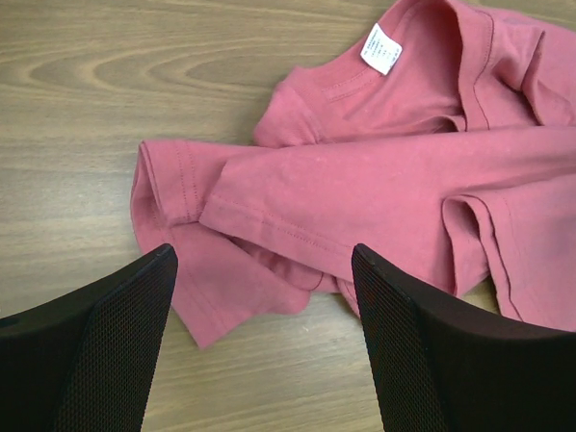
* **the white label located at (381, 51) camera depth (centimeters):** 27.5
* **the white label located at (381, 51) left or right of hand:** right
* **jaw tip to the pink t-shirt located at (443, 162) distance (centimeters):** 17.4
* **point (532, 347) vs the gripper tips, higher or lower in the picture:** lower
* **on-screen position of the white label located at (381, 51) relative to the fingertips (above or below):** above
